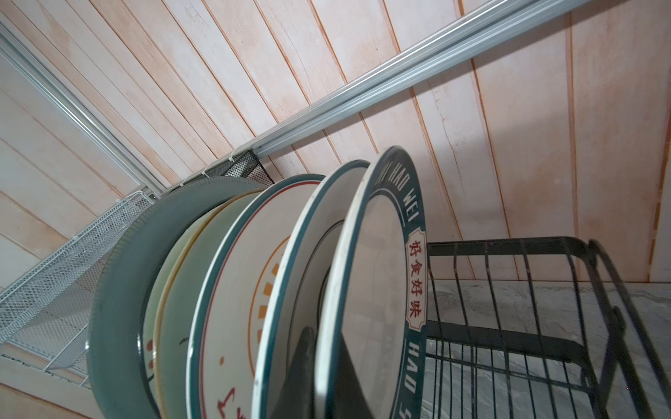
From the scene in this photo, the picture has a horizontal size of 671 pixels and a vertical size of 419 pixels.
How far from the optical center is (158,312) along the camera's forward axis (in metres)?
0.14

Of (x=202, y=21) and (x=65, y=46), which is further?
(x=65, y=46)

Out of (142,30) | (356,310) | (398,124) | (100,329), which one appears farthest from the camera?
(142,30)

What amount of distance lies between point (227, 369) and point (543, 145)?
0.38m

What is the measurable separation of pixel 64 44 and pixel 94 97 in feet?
0.34

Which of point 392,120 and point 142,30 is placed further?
point 142,30

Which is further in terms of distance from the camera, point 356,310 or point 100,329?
point 100,329

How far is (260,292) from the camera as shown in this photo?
136 mm

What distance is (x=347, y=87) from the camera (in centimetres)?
28.9

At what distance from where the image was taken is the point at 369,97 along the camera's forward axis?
27.8cm

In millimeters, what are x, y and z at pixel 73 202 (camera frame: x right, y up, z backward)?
(-592, 7, -566)

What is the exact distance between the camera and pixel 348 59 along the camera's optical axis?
30.5 centimetres

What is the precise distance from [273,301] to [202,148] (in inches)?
21.21

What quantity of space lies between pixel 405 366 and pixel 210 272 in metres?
0.14

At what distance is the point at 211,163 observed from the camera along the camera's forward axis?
1.670ft

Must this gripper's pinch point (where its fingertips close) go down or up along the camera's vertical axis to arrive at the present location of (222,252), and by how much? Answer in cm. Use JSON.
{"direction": "up", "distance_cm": 2.8}

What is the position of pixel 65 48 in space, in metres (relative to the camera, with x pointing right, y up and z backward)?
(-0.525, 0.308, -0.486)

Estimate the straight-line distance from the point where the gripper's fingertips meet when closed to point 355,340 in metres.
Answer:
0.04

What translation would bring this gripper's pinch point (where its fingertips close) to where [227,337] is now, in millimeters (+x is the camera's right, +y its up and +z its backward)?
(-44, -10, -21)

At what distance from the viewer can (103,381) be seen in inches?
5.65

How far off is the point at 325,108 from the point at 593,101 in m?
0.28

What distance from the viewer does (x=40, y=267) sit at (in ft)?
1.43

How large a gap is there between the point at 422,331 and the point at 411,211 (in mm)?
87

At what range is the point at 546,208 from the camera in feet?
1.04

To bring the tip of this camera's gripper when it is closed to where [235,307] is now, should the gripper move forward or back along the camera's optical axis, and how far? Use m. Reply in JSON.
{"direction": "forward", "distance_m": 0.027}

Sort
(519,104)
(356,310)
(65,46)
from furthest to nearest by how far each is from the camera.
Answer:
1. (65,46)
2. (519,104)
3. (356,310)

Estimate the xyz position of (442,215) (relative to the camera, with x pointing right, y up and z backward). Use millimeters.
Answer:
(207, -16, -392)
